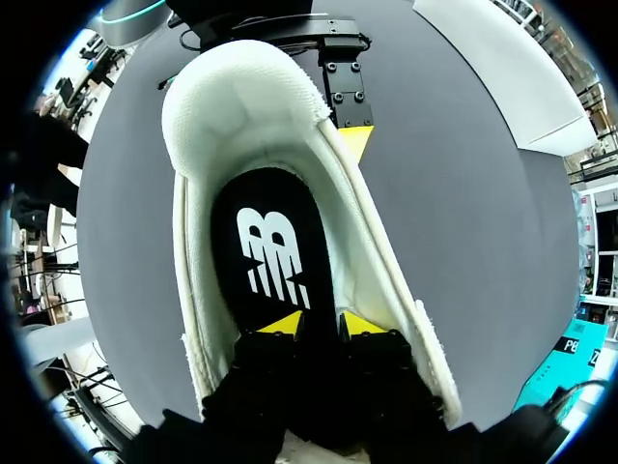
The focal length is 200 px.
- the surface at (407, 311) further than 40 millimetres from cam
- Yes
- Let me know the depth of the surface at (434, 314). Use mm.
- That's 147 millimetres.
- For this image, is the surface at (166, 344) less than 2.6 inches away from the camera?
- No
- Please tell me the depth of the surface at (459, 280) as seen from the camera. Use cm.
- Somewhere near 14.9 centimetres.
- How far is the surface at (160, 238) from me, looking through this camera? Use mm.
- It's 142 millimetres away.
